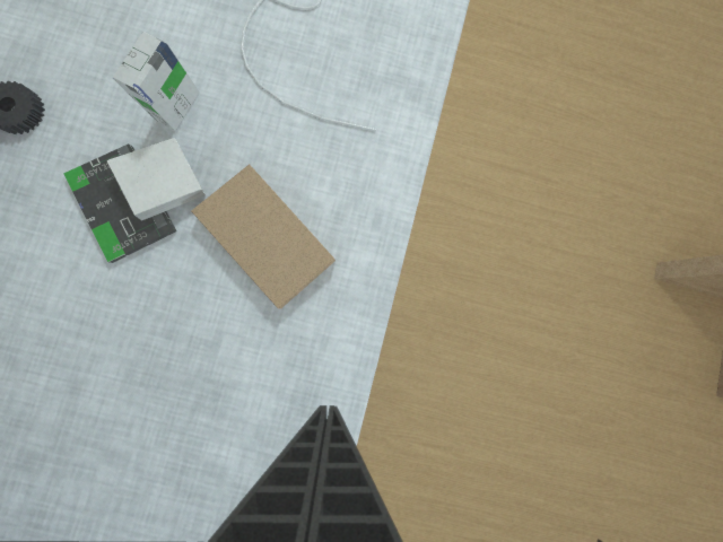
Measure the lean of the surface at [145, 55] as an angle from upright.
90 degrees

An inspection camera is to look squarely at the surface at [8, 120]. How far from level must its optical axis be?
88 degrees

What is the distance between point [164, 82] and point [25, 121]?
17.5 cm

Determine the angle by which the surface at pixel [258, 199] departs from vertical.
90 degrees

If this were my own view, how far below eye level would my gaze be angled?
84 degrees

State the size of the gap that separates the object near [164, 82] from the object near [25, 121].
12.3 cm

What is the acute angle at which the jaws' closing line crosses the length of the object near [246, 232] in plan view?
47 degrees

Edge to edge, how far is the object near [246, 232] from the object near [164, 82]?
9.5 cm

